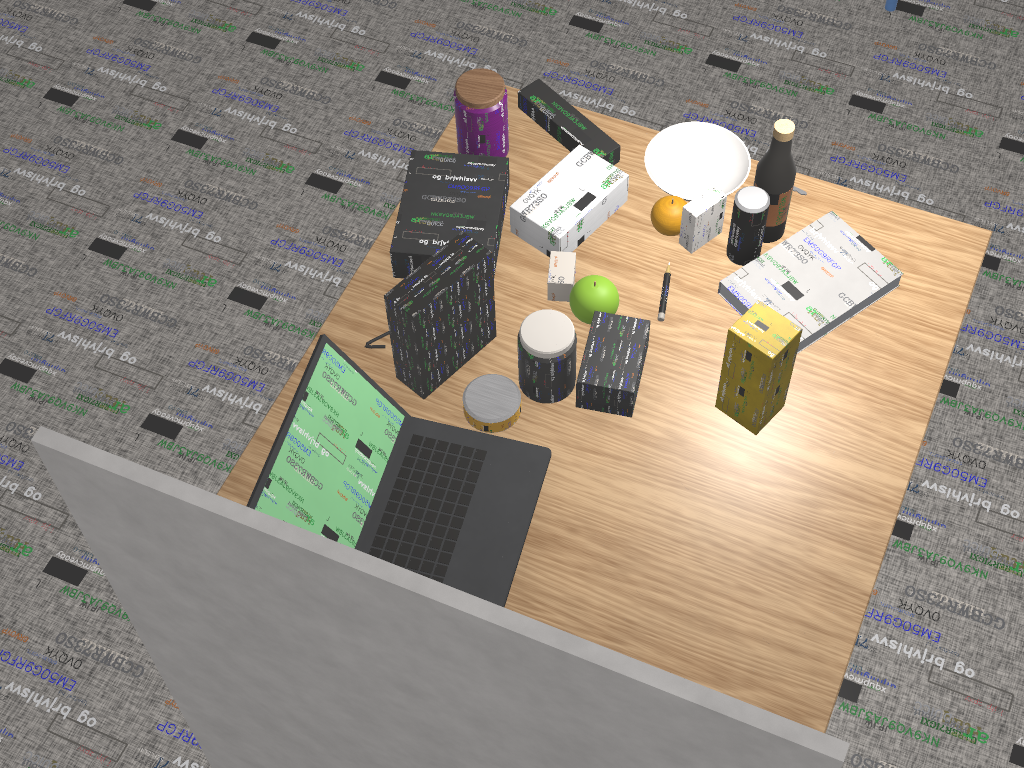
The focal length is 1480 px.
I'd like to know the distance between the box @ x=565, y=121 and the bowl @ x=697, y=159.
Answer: ~0.23 m
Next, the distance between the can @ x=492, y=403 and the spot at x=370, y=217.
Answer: ~1.36 m
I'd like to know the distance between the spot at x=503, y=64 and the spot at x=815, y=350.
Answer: ~1.69 m
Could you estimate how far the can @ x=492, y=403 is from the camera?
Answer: ~2.14 m
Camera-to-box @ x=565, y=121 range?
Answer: ~2.44 m
